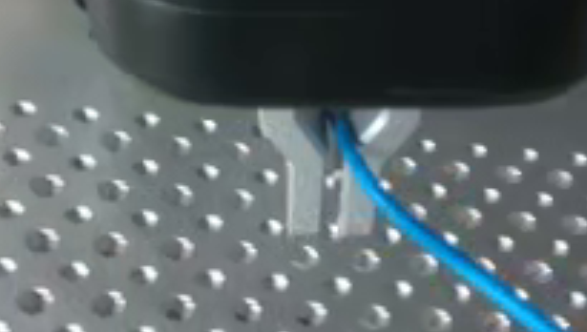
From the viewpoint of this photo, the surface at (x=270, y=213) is 28 cm away.
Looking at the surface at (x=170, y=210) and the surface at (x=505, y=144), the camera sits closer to the surface at (x=170, y=210).
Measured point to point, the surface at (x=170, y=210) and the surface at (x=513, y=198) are 12 cm apart.
